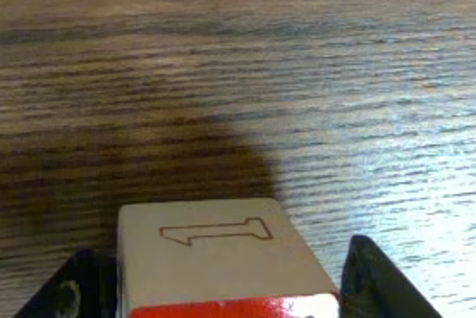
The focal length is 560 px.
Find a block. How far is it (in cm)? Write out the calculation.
Position in the image: (229, 294)
Endpoints: (121, 294), (335, 294)
Size in the image = 335 - 121 = 214 px
True size ≈ 3.0 cm
Distance from the camera = focal length * true size / size in the image = 560 * 3.0 / 214 = 7.9 cm
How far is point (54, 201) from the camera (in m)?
0.101
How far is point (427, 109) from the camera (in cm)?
11.0
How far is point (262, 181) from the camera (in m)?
0.107
